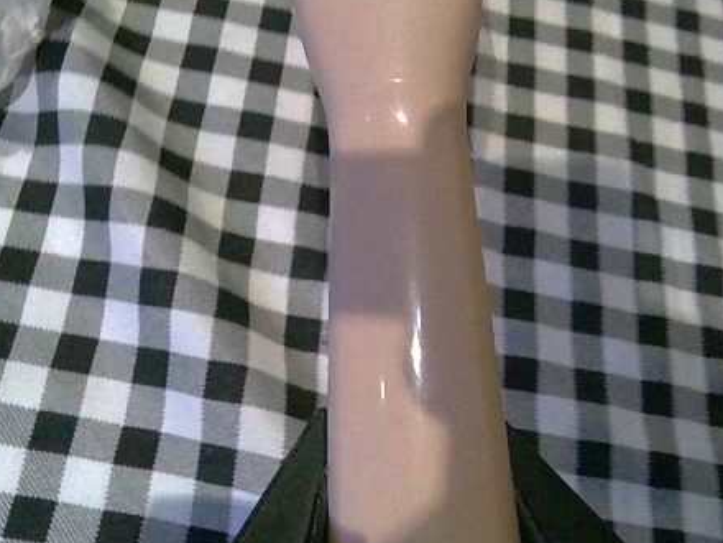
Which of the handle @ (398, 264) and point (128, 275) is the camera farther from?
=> point (128, 275)
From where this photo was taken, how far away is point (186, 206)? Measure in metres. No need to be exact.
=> 0.18
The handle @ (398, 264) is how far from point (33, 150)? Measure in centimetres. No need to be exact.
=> 13
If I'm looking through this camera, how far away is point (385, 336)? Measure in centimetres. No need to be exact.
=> 8
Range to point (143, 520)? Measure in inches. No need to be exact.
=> 6
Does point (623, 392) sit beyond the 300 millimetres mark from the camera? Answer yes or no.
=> no
